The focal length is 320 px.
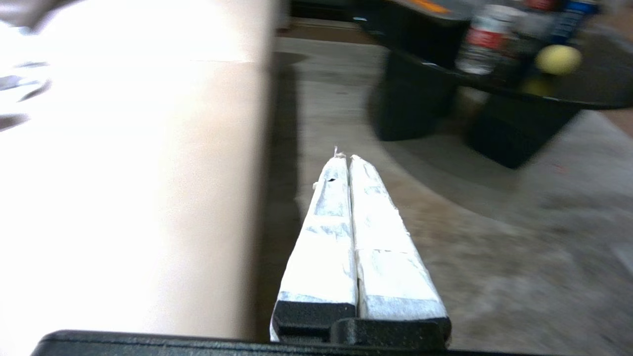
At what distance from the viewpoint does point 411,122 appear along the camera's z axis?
1191 mm

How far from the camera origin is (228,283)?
0.31m

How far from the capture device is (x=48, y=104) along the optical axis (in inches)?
18.92

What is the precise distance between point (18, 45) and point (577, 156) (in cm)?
177.9

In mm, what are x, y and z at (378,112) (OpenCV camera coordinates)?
(222, -256, 1140)

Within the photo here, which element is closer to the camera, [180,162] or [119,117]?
[180,162]

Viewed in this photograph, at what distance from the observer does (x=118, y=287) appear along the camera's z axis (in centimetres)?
29.2

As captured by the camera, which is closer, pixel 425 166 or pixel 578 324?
pixel 578 324

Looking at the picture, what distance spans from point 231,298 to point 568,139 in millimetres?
1634

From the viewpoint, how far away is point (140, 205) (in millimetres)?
360

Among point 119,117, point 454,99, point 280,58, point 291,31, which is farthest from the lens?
point 291,31

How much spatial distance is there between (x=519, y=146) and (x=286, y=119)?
2.826ft

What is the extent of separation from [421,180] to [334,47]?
1.07m

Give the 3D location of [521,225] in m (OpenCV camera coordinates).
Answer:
(0.648, 0.129, 1.004)

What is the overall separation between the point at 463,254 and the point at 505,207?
0.28 metres

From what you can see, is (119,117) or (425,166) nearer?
(119,117)

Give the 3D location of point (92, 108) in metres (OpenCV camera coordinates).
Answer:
(-0.341, -0.117, 0.484)

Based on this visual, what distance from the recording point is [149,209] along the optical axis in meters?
0.36

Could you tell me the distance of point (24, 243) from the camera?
0.32 metres

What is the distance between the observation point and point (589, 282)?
2.895 ft

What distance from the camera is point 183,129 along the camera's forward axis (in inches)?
18.50

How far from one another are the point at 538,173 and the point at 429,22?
0.70 metres

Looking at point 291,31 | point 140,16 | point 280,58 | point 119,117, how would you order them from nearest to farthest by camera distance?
point 119,117, point 140,16, point 280,58, point 291,31
